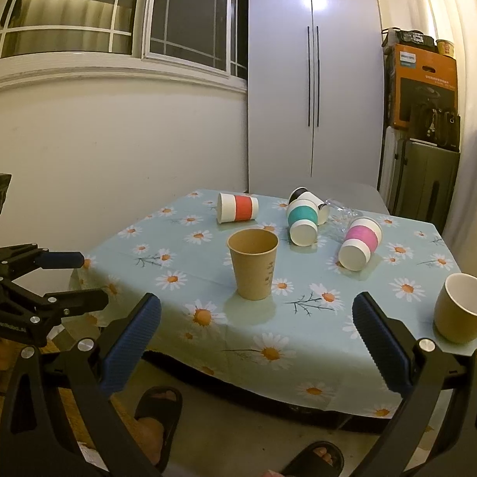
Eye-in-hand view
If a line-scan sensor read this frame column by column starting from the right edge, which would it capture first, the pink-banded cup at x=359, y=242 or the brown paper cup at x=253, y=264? the pink-banded cup
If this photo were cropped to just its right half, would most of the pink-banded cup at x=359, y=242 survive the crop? yes
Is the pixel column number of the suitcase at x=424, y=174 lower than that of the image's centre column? no
